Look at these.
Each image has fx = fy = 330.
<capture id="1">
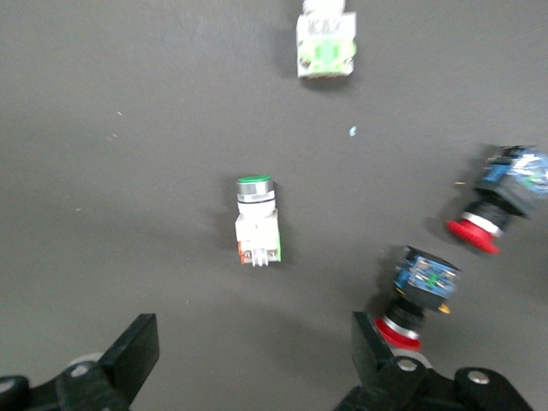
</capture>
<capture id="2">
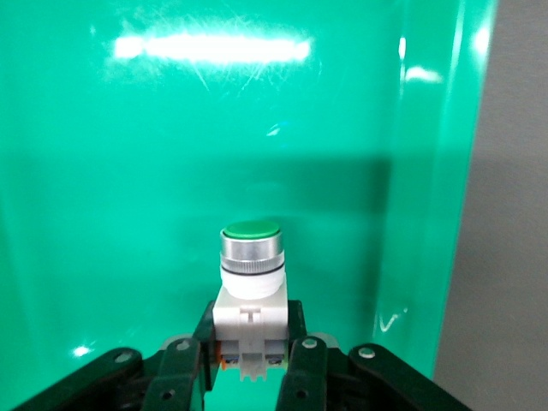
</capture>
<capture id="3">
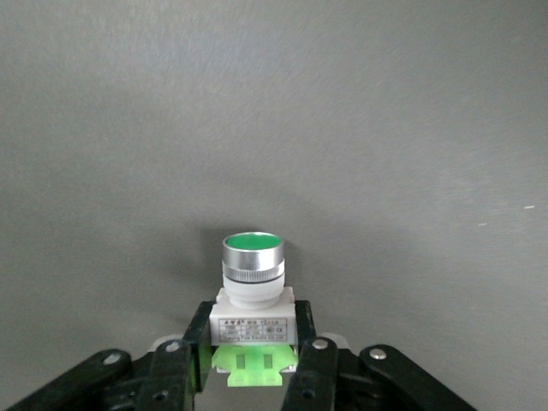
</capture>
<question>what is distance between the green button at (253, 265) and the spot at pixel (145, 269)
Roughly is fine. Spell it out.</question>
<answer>Seven centimetres.</answer>
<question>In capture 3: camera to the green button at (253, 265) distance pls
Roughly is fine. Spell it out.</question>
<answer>Fourteen centimetres.</answer>
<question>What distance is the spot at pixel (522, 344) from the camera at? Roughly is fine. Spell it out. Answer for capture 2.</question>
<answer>Twenty centimetres.</answer>
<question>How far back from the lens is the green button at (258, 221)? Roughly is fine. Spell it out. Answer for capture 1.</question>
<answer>Twenty-four centimetres.</answer>
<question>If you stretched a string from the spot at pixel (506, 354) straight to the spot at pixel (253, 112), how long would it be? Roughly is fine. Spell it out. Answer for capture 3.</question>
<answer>Nineteen centimetres.</answer>
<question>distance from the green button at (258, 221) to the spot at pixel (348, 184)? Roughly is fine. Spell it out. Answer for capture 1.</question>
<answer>Eight centimetres.</answer>
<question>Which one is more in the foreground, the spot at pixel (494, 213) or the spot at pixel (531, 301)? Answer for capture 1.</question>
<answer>The spot at pixel (494, 213).</answer>
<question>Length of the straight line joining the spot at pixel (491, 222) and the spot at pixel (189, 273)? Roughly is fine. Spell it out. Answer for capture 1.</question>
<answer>Twenty-four centimetres.</answer>
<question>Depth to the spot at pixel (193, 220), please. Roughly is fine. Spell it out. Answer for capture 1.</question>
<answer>Twenty-seven centimetres.</answer>
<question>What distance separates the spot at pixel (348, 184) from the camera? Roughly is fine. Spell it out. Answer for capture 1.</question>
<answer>Twenty-six centimetres.</answer>
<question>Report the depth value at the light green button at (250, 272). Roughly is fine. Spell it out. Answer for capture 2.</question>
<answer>Fourteen centimetres.</answer>
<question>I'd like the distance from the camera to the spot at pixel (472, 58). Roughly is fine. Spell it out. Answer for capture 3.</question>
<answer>Sixteen centimetres.</answer>
